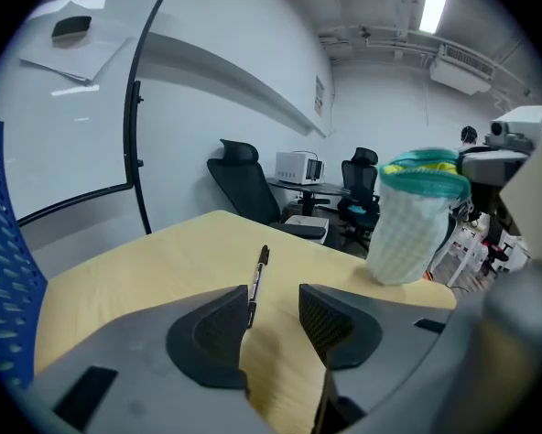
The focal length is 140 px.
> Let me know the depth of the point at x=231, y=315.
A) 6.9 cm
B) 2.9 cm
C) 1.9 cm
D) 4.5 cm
A
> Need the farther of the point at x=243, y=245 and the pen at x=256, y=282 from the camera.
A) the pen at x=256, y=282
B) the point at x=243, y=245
B
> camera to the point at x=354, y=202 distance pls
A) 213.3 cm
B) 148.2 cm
B
